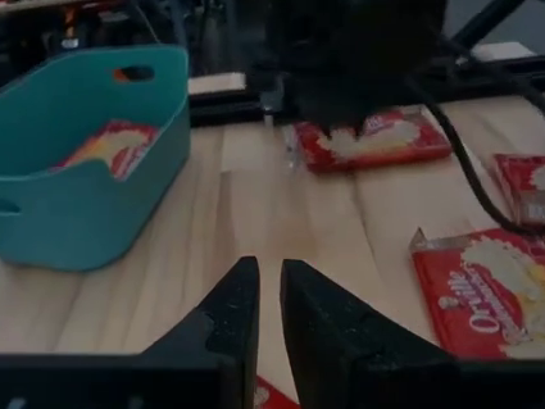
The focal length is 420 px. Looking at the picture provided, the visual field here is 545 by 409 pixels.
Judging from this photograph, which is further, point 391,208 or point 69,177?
point 391,208

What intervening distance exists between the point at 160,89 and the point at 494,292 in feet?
1.350

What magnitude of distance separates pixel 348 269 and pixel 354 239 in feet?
0.126

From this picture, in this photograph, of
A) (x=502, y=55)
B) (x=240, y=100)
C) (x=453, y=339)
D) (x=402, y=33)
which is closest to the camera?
(x=402, y=33)

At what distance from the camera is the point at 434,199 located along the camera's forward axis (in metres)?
0.413

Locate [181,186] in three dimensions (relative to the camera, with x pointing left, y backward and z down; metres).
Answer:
(0.103, -0.463, -0.020)

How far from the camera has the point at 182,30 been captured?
9.041 feet

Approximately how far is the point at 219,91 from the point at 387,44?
0.389 metres

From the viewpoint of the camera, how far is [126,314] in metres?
0.327

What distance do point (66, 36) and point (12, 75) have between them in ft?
1.264

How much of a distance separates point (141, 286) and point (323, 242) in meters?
0.165

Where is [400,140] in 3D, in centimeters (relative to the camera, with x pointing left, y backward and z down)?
(-14.1, -47.5, -7.1)

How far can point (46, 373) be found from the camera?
0.033 meters

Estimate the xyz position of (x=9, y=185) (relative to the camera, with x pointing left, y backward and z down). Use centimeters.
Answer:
(19.2, -28.7, -1.4)

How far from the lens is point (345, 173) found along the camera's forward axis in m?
0.459

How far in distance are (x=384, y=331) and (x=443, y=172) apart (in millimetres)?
416

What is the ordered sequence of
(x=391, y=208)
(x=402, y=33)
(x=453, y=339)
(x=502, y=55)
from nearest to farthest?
(x=402, y=33) < (x=453, y=339) < (x=391, y=208) < (x=502, y=55)

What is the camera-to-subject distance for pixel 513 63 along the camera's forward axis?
601 mm

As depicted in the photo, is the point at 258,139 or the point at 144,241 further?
the point at 258,139

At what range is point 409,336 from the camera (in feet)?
0.220

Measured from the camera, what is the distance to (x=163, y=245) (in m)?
0.388

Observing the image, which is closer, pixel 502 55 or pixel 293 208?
pixel 293 208

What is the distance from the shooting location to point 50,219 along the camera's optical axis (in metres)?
0.314
